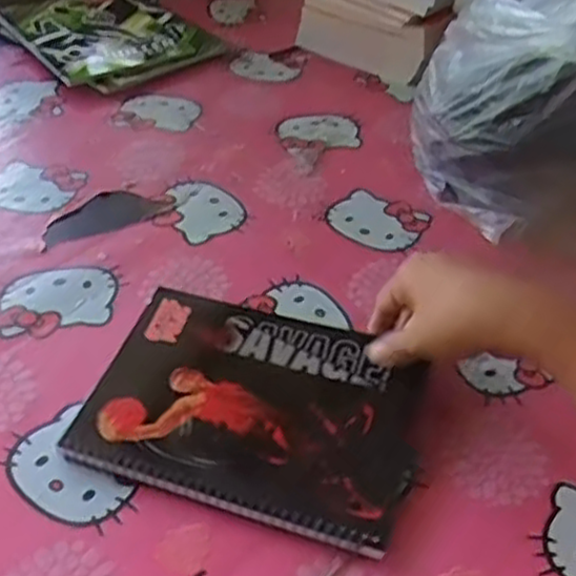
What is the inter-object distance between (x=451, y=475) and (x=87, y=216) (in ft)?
1.167

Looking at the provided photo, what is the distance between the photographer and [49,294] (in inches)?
22.07

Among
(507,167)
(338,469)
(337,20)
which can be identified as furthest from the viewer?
(337,20)

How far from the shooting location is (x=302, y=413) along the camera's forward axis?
481mm

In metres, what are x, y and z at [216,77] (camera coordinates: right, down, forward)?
(-0.078, -0.228, 0.840)

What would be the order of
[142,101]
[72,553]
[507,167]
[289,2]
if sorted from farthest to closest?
[289,2] > [142,101] > [507,167] > [72,553]

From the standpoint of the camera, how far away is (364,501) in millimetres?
438

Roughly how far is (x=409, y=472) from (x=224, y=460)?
111 mm

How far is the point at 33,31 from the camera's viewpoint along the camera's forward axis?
860mm

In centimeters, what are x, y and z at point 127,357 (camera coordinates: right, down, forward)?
(-10.6, 4.6, 50.9)

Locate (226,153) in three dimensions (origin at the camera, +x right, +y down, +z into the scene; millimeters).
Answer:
(-57, -124, 716)

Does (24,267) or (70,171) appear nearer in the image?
(24,267)

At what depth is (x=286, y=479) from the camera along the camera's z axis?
44.8 centimetres

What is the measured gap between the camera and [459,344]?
1.432ft

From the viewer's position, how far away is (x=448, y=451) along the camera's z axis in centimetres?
47.7

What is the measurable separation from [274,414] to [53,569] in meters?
0.153

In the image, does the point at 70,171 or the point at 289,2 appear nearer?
the point at 70,171

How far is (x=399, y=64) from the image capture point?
0.838m

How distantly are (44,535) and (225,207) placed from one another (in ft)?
1.053

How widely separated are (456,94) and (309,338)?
236 mm

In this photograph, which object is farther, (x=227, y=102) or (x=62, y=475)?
(x=227, y=102)

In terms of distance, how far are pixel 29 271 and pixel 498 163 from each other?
0.378 metres

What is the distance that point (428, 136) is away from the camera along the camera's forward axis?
681 millimetres
